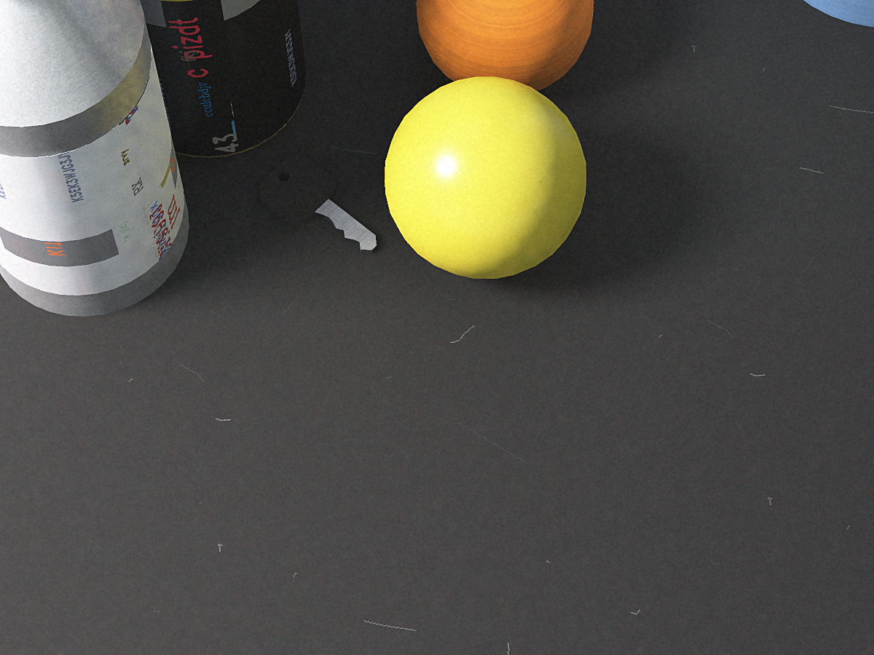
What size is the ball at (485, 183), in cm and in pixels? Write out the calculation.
Actual size: about 6.5 cm
Endpoints: (485, 76), (485, 278)
Size in pixels = 278 - 76 = 202 px
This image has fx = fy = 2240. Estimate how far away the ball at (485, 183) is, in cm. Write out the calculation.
Distance from the camera = focal length * actual size / size in pixels = 2240 * 6.5 / 202 = 72.1 cm
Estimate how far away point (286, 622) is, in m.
0.705
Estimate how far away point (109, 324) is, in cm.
75.6
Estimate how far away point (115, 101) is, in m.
0.664
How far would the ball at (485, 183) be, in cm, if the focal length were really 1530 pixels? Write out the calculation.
Distance from the camera = focal length * actual size / size in pixels = 1530 * 6.5 / 202 = 49.2 cm
